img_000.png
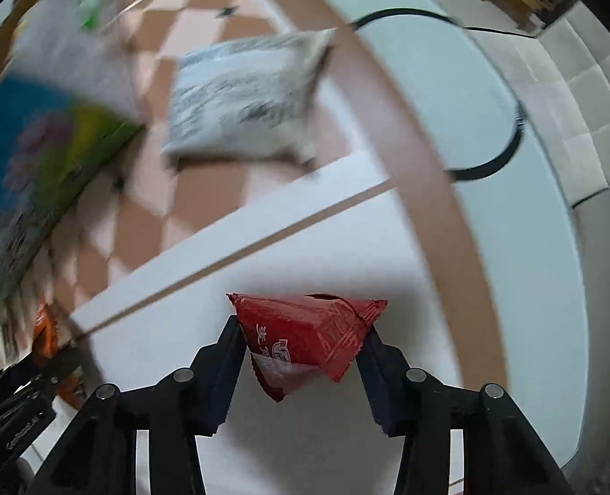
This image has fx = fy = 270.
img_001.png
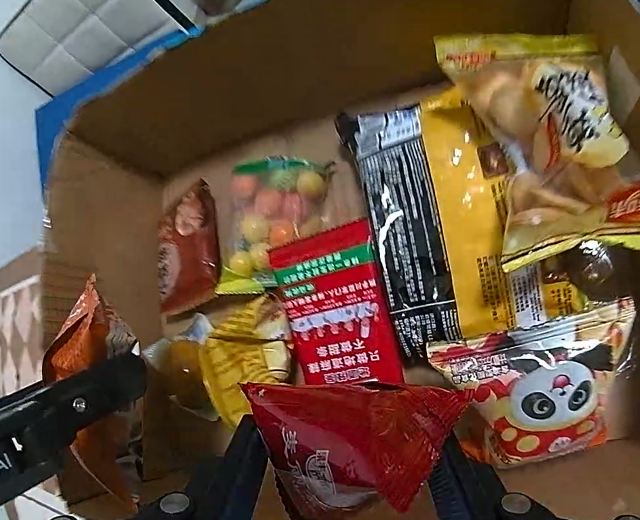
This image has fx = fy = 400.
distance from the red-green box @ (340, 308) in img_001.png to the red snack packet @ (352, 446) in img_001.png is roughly 0.130 metres
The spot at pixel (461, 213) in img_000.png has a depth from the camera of 0.128 metres.
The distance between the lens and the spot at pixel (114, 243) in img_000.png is 0.159 metres.
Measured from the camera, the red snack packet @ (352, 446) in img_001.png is 0.083 metres away.
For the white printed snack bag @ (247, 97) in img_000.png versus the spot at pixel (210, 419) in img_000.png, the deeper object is the white printed snack bag @ (247, 97) in img_000.png.
